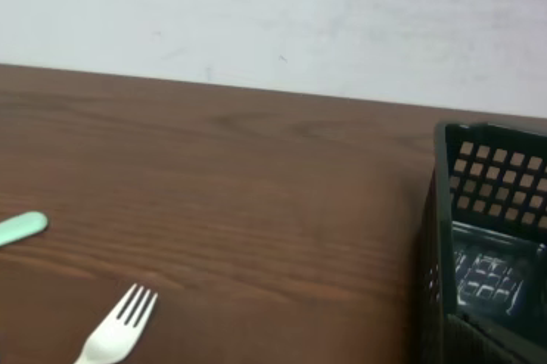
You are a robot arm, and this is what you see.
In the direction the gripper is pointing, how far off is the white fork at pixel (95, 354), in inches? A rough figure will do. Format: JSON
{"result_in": 5}

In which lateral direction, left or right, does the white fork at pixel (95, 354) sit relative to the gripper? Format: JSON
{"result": "left"}

